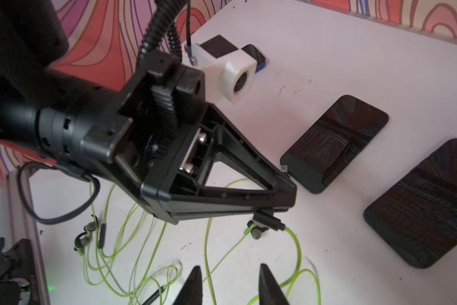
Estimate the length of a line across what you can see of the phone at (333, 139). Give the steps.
Physical size ~ 7.3 cm
Edge pixels: (315, 122), (353, 158)
Size in pixels = sqrt((353 - 315)**2 + (158 - 122)**2) = 52 px
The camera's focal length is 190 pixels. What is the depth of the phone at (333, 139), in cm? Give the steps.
Distance = focal length * physical size / size in pixels = 190 * 7.3 / 52 = 26.7 cm
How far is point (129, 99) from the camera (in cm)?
8.9
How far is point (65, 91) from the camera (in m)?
0.115
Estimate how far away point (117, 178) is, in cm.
9.8
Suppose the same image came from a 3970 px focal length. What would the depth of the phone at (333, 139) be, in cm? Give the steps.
Distance = focal length * physical size / size in pixels = 3970 * 7.3 / 52 = 557.3 cm
